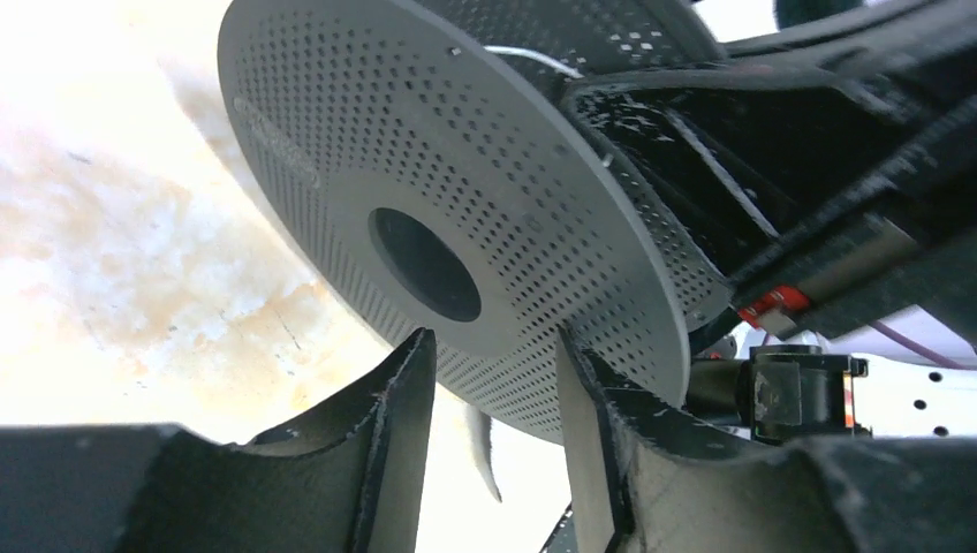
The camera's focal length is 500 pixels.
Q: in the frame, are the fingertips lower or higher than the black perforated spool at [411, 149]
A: lower
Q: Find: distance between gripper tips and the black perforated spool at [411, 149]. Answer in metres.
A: 0.06
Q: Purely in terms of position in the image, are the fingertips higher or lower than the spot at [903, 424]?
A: higher
